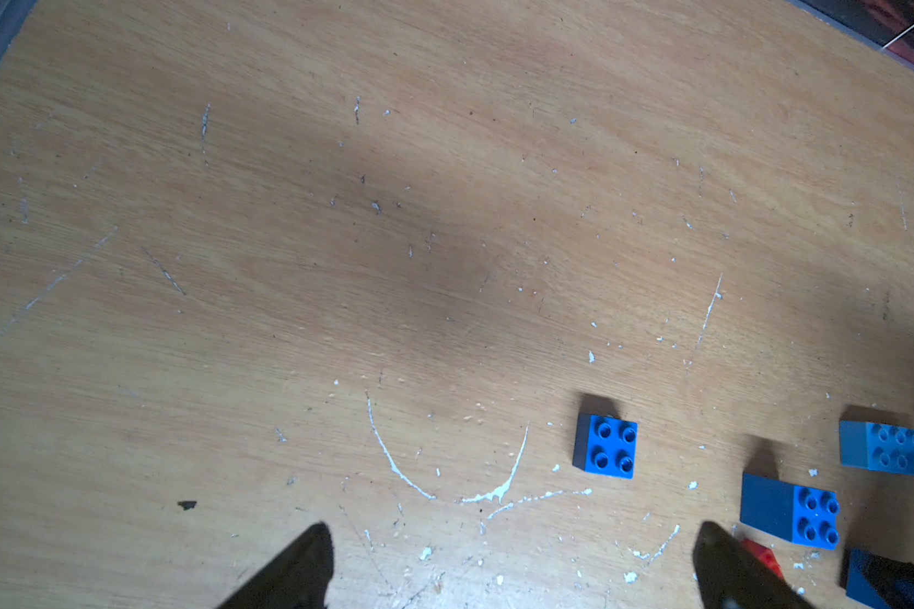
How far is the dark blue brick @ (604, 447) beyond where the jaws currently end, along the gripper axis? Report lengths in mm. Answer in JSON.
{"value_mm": 109}

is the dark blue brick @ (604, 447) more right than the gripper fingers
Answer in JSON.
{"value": true}

